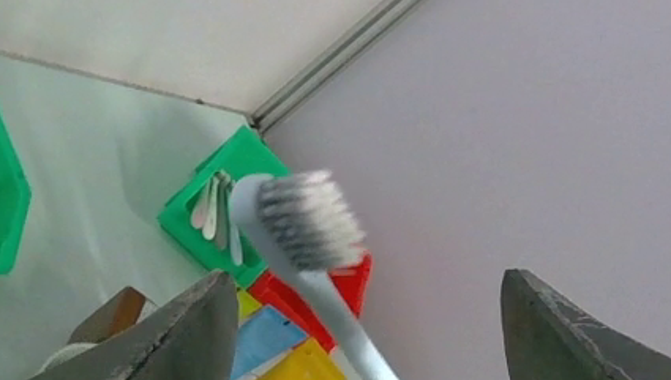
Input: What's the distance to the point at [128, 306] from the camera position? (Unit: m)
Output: Approximately 0.549 m.
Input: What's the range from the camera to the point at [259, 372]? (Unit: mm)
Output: Approximately 571 mm.
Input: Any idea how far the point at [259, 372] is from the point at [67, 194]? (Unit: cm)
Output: Approximately 27.4 cm.
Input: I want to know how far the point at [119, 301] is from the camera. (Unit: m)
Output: Approximately 0.550 m.
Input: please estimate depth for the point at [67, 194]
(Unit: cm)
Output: Approximately 68.5 cm.
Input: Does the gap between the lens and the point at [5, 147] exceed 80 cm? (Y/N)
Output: N.
